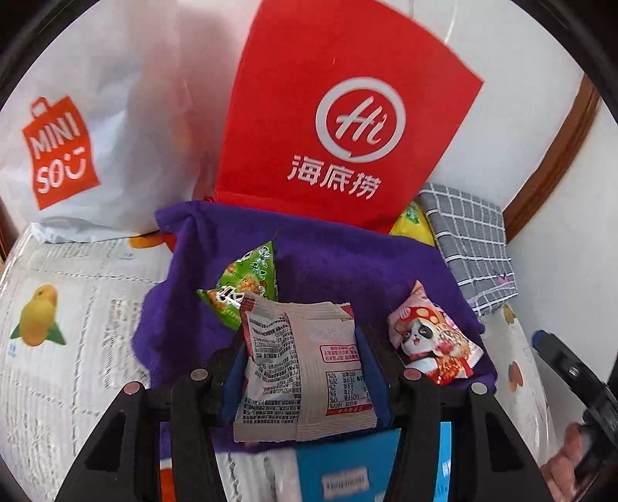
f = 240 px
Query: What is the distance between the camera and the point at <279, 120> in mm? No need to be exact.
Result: 167 mm
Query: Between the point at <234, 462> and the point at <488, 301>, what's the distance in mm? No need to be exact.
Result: 394 mm
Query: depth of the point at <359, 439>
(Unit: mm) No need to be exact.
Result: 105 mm
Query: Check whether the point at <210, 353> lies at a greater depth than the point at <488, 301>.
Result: no
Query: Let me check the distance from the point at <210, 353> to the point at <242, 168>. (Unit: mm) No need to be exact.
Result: 161 mm
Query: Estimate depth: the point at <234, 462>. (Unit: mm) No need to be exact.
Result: 115 mm
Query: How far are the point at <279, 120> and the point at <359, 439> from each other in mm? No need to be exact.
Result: 231 mm
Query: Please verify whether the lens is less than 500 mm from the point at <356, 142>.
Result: yes
